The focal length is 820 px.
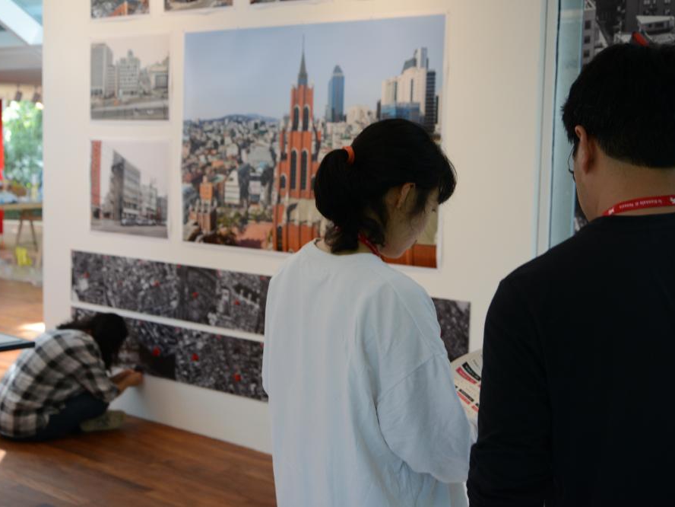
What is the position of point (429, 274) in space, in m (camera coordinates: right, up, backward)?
(0.43, -0.10, -3.82)

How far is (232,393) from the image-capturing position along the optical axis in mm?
4586

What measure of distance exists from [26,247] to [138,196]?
8716 millimetres

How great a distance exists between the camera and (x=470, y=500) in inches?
47.8

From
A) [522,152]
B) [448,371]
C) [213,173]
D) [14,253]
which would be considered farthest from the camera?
[14,253]

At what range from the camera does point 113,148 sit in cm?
496

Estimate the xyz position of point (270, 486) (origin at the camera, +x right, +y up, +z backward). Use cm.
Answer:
(-33, -115, -407)

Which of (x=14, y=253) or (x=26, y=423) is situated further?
(x=14, y=253)

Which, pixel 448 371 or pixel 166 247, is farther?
pixel 166 247

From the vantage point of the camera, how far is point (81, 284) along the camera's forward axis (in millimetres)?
5190

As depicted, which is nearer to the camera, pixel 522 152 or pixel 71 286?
pixel 522 152

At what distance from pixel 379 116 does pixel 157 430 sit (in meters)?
2.34

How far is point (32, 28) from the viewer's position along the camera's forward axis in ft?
29.6

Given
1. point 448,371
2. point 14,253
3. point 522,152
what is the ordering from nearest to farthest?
point 448,371 < point 522,152 < point 14,253

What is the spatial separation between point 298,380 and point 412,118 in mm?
2314

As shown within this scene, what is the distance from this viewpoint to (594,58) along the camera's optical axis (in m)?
1.14

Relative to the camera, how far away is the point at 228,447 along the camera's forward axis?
15.0 feet

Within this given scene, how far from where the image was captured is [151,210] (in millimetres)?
4812

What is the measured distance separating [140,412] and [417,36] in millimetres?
2867

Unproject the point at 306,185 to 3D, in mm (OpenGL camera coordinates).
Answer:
(-155, 344, -4131)

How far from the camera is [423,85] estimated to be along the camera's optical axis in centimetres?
371

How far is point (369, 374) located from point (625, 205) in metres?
0.65

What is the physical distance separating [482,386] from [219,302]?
11.5ft
